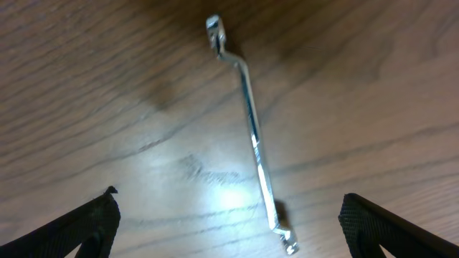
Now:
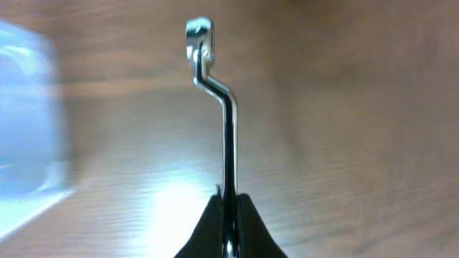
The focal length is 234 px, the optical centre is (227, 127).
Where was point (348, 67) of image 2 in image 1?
out of view
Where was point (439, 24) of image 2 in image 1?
out of view
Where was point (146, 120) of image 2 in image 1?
out of view
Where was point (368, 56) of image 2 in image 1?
out of view
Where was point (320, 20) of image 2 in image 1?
out of view
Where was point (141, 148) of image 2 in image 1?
out of view
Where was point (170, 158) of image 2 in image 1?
out of view
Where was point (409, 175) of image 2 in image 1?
out of view
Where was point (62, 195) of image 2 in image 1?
out of view
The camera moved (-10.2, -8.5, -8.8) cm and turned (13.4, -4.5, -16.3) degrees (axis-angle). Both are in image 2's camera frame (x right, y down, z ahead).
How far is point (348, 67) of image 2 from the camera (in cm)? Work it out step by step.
In image 1: out of view, so can't triangulate
Depth ≈ 20.7 cm
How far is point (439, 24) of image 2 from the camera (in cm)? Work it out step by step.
In image 1: out of view, so can't triangulate
Depth ≈ 19.7 cm
